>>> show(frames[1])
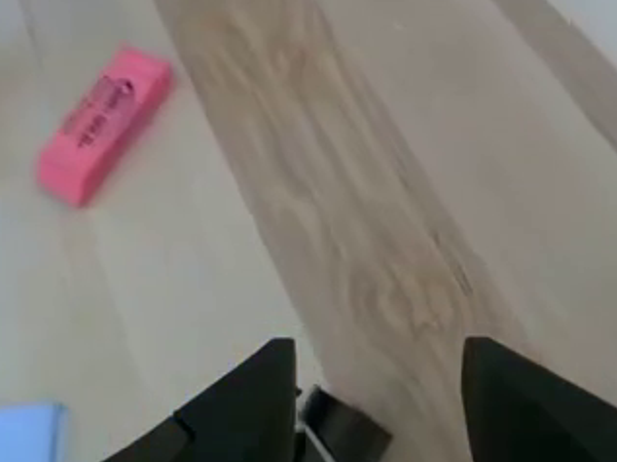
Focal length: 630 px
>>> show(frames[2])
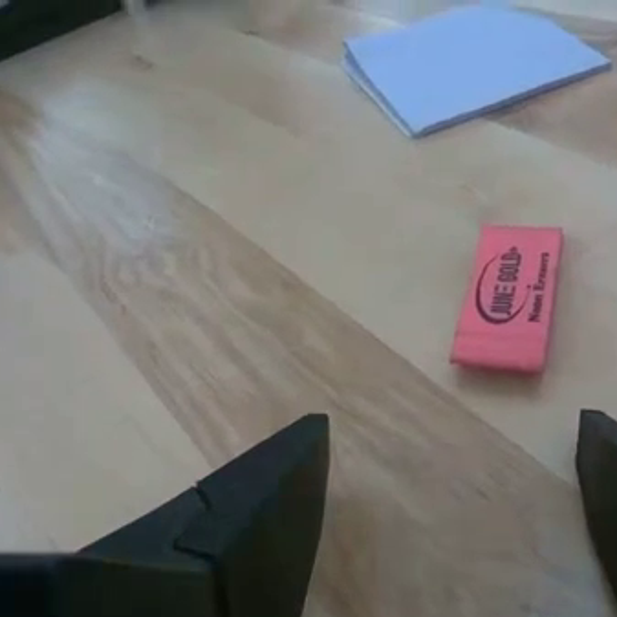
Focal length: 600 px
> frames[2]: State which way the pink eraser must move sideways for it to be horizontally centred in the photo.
left
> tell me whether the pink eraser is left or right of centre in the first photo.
left
